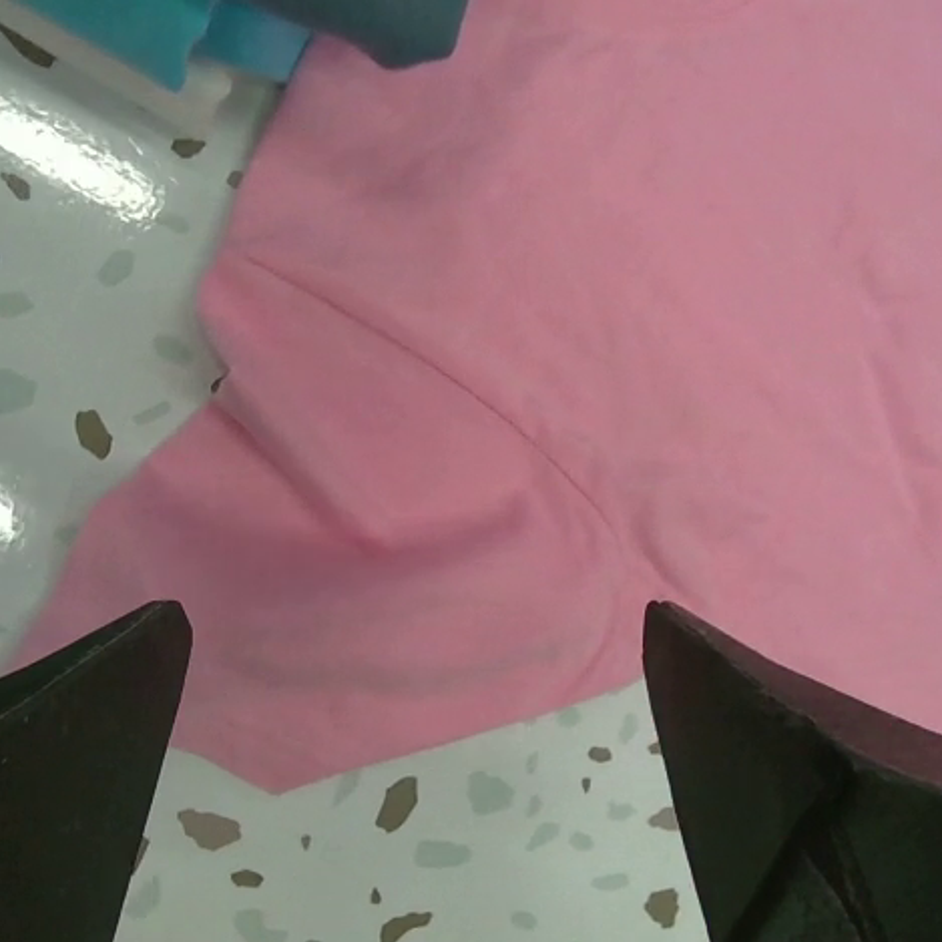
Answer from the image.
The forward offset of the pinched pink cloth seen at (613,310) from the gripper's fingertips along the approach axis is 0.14 m.
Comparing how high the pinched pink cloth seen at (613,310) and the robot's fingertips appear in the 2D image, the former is higher.
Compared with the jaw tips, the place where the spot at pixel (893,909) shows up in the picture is lower.
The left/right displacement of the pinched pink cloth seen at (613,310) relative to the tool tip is 0.06 m right.
